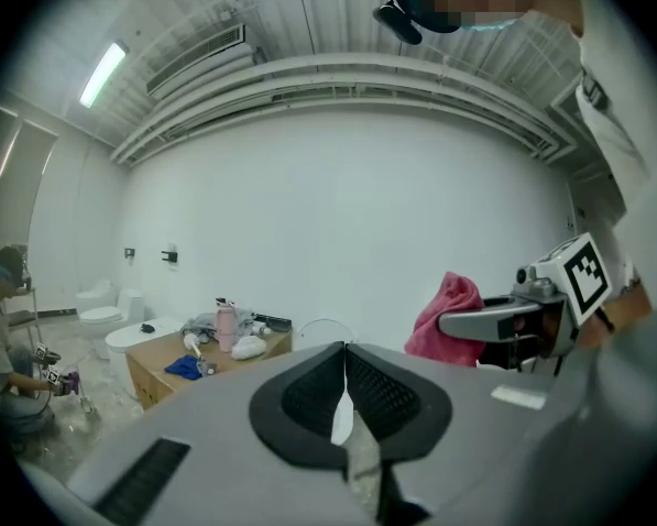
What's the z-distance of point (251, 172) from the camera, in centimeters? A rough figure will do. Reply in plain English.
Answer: 125 cm, roughly.
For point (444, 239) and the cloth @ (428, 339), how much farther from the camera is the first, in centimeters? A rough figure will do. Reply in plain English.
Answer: Roughly 84 cm.
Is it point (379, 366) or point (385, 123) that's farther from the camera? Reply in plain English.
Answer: Point (385, 123) is the more distant one.
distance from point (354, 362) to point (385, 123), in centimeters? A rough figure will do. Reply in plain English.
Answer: ~165 cm
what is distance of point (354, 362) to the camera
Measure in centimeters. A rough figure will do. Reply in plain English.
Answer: Depth: 9 cm.
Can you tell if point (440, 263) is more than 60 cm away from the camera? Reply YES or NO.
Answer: YES.
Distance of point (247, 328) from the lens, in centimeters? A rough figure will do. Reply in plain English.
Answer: Point (247, 328) sits about 96 cm away.
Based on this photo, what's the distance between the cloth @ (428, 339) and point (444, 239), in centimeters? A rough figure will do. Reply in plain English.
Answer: Best guess: 112 cm.
